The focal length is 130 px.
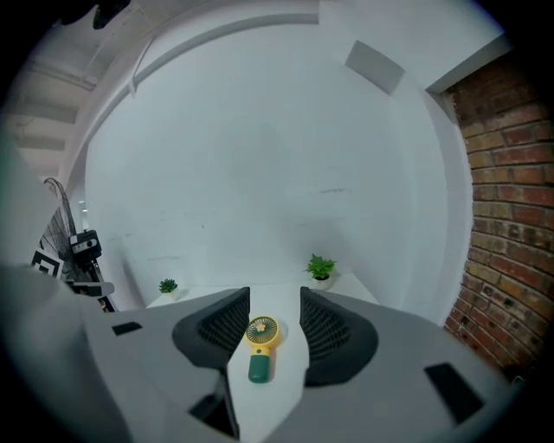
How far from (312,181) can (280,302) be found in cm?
37.9

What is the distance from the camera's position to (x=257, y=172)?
1.290ft

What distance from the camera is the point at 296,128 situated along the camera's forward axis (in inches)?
14.24

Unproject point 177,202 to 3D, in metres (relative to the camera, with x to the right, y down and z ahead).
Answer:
(-0.380, -0.083, 0.430)

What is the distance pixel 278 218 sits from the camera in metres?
0.41

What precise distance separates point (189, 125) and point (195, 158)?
0.16 meters

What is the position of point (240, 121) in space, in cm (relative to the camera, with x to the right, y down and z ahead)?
(-12.4, -35.0, 36.8)

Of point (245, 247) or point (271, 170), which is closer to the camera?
point (271, 170)

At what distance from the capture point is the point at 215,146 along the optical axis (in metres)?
0.39

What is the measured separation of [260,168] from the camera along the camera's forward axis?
1.280 feet

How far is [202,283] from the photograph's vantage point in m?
0.47

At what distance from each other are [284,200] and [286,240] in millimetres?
127

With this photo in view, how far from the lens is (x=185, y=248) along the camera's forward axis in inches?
17.97

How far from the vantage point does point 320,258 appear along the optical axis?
1.313 feet

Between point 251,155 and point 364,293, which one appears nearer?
point 364,293

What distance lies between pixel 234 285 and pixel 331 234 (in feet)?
1.31

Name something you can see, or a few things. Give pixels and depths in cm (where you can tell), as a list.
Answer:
- fan [260,343]: 19.8 cm
- brick wall [502,217]

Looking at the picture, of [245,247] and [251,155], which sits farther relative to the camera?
[245,247]
